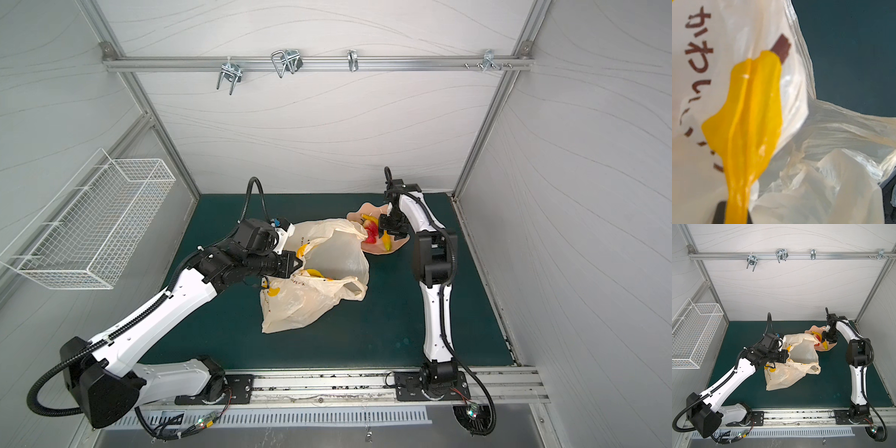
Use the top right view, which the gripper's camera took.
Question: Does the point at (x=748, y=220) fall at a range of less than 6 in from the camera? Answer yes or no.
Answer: Yes.

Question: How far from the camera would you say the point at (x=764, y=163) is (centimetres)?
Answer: 7.0 cm.

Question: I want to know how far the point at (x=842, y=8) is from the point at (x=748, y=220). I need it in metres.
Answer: 0.454 m.

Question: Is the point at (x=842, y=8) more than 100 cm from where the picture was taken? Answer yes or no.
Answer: No.

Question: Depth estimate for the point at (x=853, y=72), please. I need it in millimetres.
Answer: 479 mm.

